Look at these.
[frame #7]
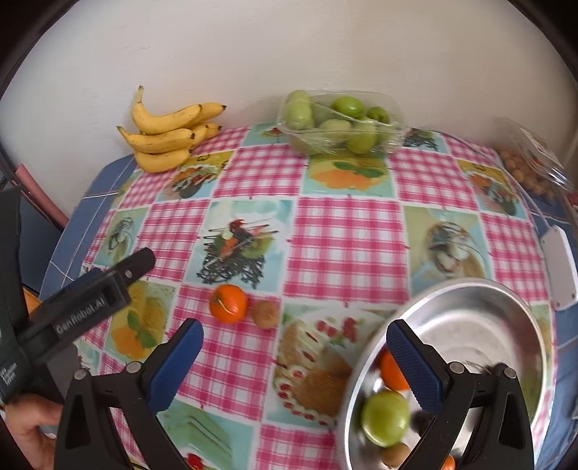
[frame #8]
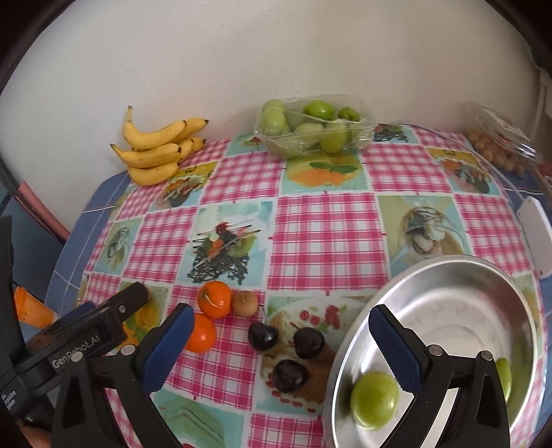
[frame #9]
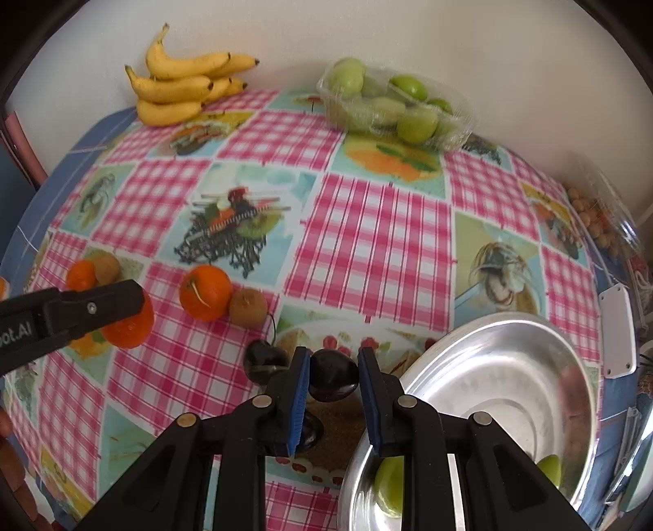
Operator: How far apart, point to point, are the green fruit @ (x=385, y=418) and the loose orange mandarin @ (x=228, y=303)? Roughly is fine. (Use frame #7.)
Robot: 6 in
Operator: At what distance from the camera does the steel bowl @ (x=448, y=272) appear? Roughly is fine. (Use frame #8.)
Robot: 6 in
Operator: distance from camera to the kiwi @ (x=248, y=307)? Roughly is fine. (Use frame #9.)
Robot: 6 in
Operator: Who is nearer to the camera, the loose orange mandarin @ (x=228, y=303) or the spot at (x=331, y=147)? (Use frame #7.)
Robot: The loose orange mandarin @ (x=228, y=303)
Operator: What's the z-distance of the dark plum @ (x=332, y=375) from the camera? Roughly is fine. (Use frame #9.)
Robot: 5 in
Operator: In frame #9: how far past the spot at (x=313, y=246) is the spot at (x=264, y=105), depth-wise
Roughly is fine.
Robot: 4 in
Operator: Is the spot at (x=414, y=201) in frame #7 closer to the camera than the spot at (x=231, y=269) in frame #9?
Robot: No
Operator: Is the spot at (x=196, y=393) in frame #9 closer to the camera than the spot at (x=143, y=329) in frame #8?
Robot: Yes
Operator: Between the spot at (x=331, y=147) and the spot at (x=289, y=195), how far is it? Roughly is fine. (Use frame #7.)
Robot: 4 in
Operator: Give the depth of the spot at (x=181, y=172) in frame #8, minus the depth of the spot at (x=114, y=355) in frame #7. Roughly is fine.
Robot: 7 in
